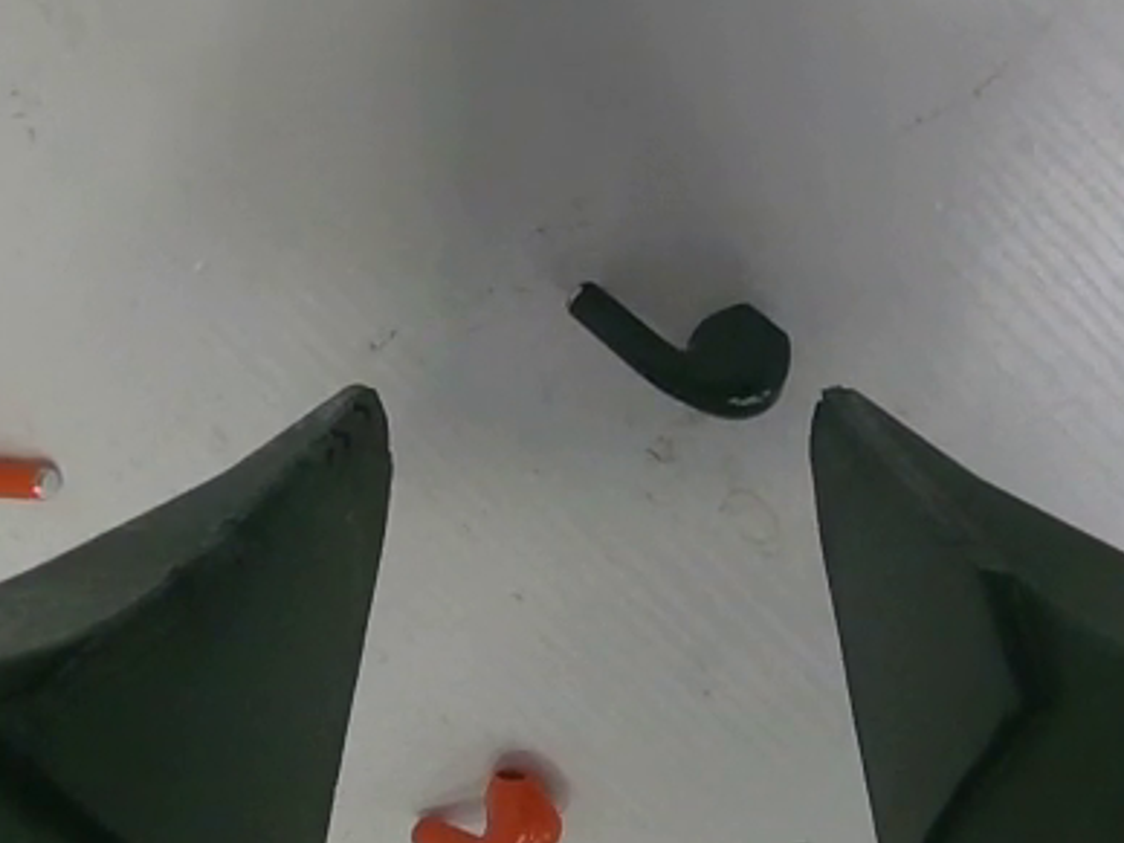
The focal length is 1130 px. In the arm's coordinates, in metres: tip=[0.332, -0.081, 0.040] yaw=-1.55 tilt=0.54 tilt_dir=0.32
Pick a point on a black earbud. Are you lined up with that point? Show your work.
Black earbud: at (728, 372)
Going straight down, the gripper lands at: (624, 358)
Offset right in the picture ≈ 0.016 m
Offset up in the picture ≈ 0.000 m
Picture right, in the arm's axes = (cos(yaw), sin(yaw)) = (cos(-1.55), sin(-1.55)) = (0.021, -1.000)
Picture up, in the arm's axes = (-sin(yaw), cos(yaw)) = (1.000, 0.021)
Move = offset right * picture right + offset up * picture up = 0.016 * (0.021, -1.000) + 0.000 * (1.000, 0.021) = (0.000, -0.016) m
New position = tip + move = (0.332, -0.081) + (0.000, -0.016) = (0.332, -0.097) m
Length of the move = sqrt(0.000^2 + (-0.016)^2) = 0.016 m
Lined up (within 0.02 m)? 0.016 < 0.02, so yes
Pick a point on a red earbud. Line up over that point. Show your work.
Red earbud: at (522, 809)
Going straight down, the gripper lands at: (624, 358)
Offset right in the picture ≈ -0.018 m
Offset up in the picture ≈ -0.092 m
Picture right, in the arm's axes = (cos(yaw), sin(yaw)) = (cos(-1.55), sin(-1.55)) = (0.021, -1.000)
Picture up, in the arm's axes = (-sin(yaw), cos(yaw)) = (1.000, 0.021)
Move = offset right * picture right + offset up * picture up = -0.018 * (0.021, -1.000) + (-0.092) * (1.000, 0.021) = (-0.092, 0.016) m
New position = tip + move = (0.332, -0.081) + (-0.092, 0.016) = (0.240, -0.065) m
Length of the move = sqrt((-0.092)^2 + 0.016^2) = 0.093 m
Already lined up (within 0.02 m)? 0.093 >= 0.02, so no
